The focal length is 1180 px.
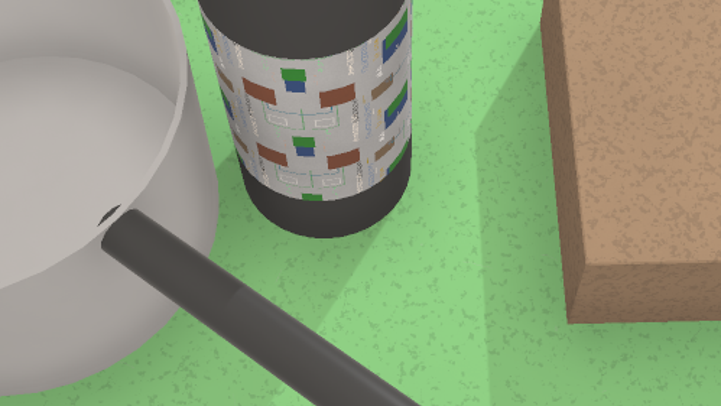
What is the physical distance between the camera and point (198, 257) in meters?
0.461

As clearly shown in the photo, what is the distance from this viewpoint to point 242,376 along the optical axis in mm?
564

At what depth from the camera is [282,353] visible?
1.407 feet

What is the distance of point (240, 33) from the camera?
45.7 cm

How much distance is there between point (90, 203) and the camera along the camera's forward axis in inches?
23.90

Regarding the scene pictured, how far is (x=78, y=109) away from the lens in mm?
634

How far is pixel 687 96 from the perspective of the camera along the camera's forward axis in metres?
0.549
